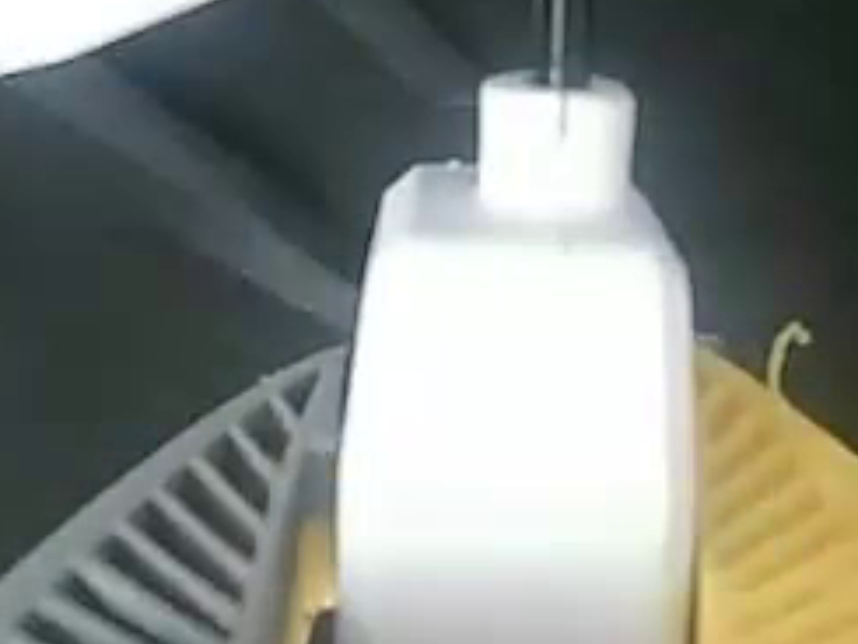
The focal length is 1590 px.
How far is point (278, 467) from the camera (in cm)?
11.4
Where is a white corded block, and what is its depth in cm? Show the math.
Location: (516, 435)
Edges: (340, 541), (690, 549)
Size in the image = √((690 - 340)² + (549 - 541)²) = 350 px
True size ≈ 2.4 cm
Depth = focal length · true size / size in the image = 1590 · 2.4 / 350 = 10.9 cm
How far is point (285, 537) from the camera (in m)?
0.107
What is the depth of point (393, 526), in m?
0.109
